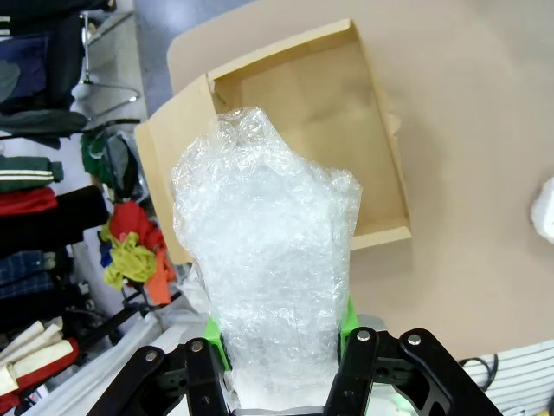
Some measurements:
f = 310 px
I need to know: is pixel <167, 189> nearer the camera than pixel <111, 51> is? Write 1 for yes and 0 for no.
1
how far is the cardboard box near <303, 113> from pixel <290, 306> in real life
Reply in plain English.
340 millimetres or so.
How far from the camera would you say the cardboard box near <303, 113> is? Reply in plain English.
That's 407 millimetres.
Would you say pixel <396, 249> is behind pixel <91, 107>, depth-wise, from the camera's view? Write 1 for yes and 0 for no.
0
